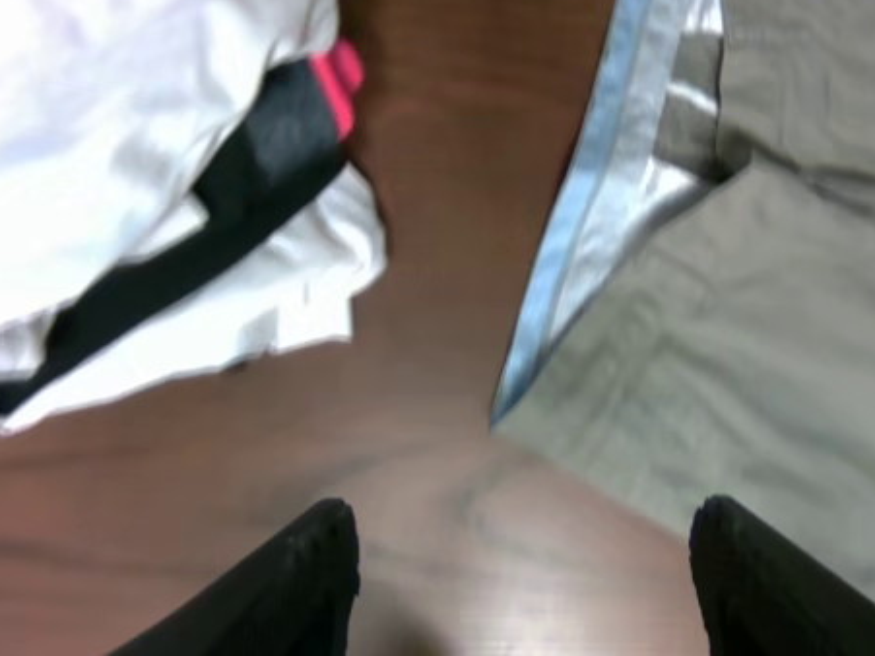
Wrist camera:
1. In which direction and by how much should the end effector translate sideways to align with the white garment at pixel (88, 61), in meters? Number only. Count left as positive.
0.148
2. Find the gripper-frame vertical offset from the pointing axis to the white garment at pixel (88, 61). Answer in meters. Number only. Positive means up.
0.054
